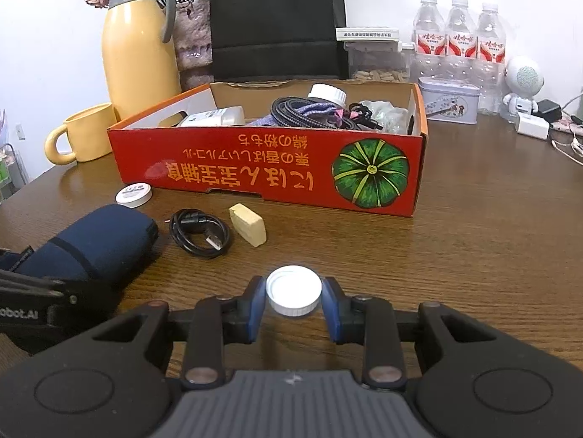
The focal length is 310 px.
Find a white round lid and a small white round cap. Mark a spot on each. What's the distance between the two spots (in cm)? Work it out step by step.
White round lid: at (292, 287), depth ≈ 14.2 cm
Small white round cap: at (325, 91), depth ≈ 29.8 cm
Gap across the image ≈ 15.5 cm
Depth gap = 29.8 − 14.2 = 15.6 cm
Distance = √(gap across the image² + depth gap²) = √(15.5² + 15.6²) = 22.0 cm
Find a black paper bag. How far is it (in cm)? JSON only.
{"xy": [275, 1], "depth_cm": 46.6}
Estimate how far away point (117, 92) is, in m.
0.454
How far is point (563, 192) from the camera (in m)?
0.256
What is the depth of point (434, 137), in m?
0.397
